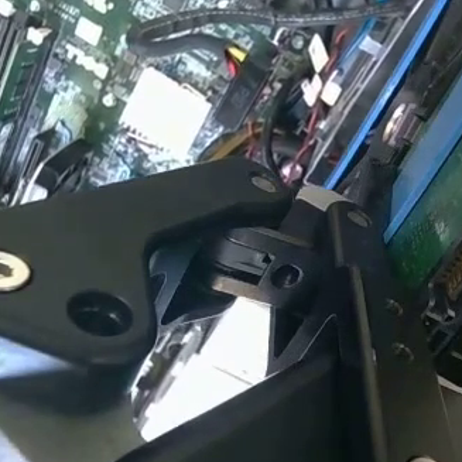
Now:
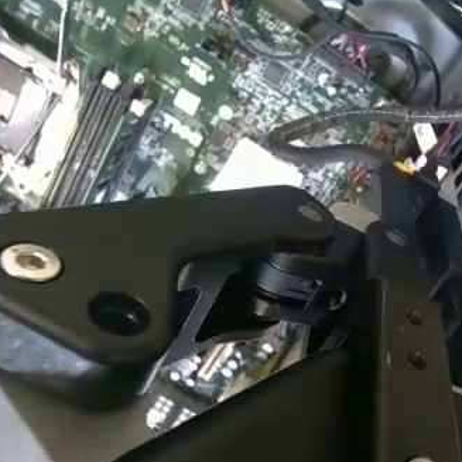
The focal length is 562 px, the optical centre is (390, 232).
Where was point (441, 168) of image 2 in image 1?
[334, 87]
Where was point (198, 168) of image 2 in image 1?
[106, 101]
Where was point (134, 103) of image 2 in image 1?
[31, 31]
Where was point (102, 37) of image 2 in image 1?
out of view
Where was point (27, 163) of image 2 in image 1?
out of view
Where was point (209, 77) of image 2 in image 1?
[109, 4]
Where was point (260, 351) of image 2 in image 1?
hidden
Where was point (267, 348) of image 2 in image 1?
hidden
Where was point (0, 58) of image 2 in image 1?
out of view
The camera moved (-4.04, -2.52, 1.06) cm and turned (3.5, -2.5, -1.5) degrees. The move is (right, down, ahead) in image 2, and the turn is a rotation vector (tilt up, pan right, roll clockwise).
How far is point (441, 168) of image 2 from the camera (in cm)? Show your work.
Same point in image 1: (334, 87)
Lens distortion: small
Corrected for the turn = (334, 87) rotated by (-3.5, 2.5, 1.5) degrees = (363, 122)
Shift in x = 363 - 441 = -78 px
Pixels from centre = 363 - 390 = -27 px
Depth = (focal length * move right - pixels from centre * move ahead) / shift = (562 * (-4.04) - (-27) * 1.06) / (-78) = (-2270.48 - (-28.62)) / (-78) = -2241.86 / (-78) = 28.7 cm
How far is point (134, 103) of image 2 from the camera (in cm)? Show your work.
Same point in image 1: (31, 31)
Lens distortion: too large to triangulate
Estimated depth: about 31.7 cm
